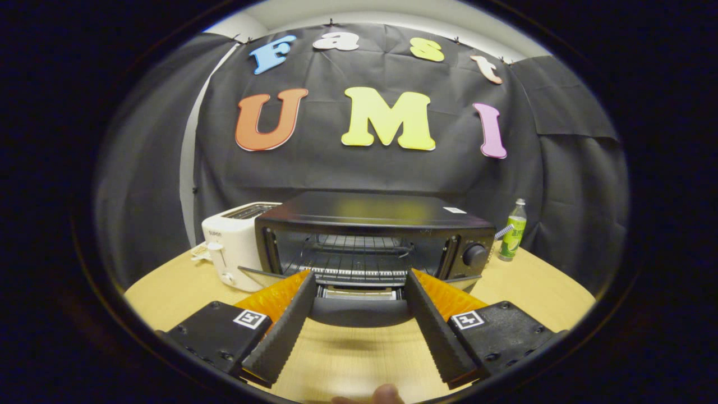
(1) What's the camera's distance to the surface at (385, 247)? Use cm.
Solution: 40.3 centimeters.
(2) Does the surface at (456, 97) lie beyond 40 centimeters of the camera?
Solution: Yep.
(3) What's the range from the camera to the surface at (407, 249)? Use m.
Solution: 0.388 meters.
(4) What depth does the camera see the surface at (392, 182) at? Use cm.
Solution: 58.4 centimeters.
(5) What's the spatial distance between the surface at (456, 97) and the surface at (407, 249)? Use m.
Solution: 0.750 meters.
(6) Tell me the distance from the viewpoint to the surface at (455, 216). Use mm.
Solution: 239 millimeters.
